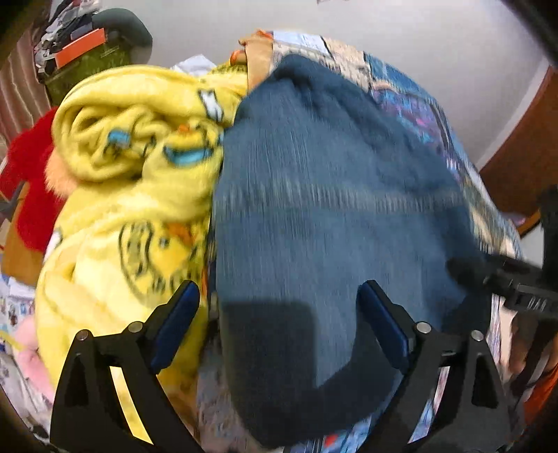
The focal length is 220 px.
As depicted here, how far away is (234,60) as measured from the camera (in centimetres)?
30.0

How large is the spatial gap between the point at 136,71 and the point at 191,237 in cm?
18.5

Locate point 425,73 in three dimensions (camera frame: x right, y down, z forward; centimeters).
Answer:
(100.9, -104.7, 92.4)

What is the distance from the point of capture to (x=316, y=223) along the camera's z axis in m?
0.12

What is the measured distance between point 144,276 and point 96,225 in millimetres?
76

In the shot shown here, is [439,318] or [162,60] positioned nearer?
[439,318]

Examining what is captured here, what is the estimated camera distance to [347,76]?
335 millimetres

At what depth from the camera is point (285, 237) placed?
0.368 feet

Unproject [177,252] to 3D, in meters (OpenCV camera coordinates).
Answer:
(-0.085, 0.023, 0.163)

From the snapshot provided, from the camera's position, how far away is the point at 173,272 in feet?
0.51

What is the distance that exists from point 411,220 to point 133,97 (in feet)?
0.86

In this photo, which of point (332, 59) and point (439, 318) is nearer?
point (439, 318)

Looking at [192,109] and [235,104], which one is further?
[235,104]

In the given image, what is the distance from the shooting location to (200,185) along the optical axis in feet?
0.57

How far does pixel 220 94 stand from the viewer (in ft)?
0.70

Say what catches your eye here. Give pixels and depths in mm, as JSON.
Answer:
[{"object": "jeans", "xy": [331, 209], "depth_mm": 123}, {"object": "yellow fleece blanket", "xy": [133, 195], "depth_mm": 167}]

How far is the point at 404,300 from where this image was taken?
0.12 meters

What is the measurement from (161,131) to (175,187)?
0.06 metres
